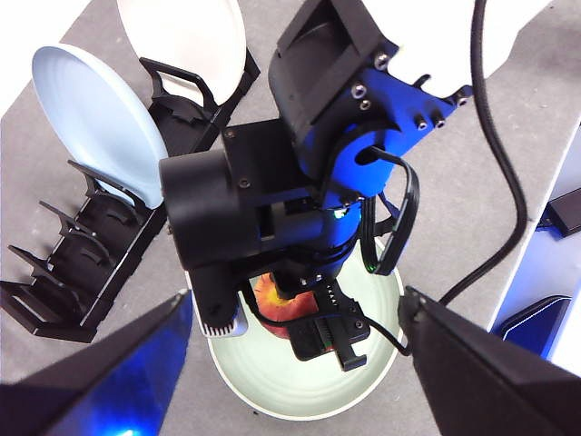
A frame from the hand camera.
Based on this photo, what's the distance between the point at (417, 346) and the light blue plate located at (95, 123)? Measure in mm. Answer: I get 485 mm.
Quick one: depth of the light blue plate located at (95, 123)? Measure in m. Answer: 0.491 m from the camera.
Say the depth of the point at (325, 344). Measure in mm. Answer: Approximately 282 mm.
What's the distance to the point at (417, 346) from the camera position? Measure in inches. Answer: The point at (417, 346) sits about 4.7 in away.
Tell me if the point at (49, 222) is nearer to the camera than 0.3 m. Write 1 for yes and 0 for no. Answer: 0
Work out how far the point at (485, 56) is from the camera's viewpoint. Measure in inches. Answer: 6.3 in.
